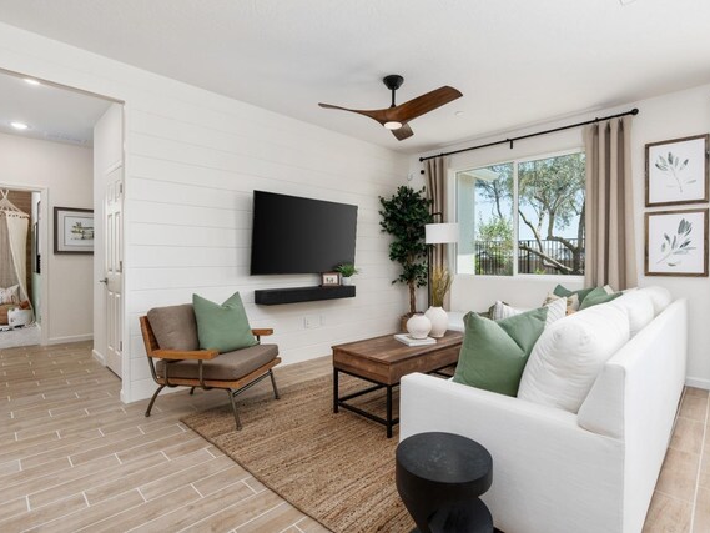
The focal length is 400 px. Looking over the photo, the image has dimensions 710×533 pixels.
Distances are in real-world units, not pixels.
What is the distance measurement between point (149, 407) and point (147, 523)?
4.48 feet

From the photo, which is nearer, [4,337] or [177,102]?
[177,102]

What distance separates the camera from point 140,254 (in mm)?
3386

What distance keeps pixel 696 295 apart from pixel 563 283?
117cm

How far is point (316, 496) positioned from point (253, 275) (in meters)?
2.55

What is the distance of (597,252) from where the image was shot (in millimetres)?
4004

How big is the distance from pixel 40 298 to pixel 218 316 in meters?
3.94

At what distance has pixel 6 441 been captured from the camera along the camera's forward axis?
266cm

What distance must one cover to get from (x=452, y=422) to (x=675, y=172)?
139 inches

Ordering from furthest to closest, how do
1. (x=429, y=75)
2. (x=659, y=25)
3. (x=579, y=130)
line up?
(x=579, y=130)
(x=429, y=75)
(x=659, y=25)

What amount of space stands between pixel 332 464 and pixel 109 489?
116cm

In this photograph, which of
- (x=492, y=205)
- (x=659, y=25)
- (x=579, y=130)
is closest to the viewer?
(x=659, y=25)

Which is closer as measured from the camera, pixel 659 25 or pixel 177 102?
pixel 659 25

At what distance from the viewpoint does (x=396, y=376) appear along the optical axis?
2.67m

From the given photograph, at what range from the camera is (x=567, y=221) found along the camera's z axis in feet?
14.5

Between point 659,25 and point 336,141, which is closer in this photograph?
point 659,25

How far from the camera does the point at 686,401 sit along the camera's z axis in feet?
10.6

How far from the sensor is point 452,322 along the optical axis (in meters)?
4.46

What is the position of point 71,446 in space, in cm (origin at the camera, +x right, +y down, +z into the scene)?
(-180, 115, 260)

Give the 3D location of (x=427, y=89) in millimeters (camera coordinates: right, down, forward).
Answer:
(667, -1625, 3638)

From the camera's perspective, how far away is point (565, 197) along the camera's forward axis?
14.5ft

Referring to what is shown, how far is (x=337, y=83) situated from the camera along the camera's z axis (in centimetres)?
354

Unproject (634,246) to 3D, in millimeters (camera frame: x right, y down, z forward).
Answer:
(2704, -193, 3773)
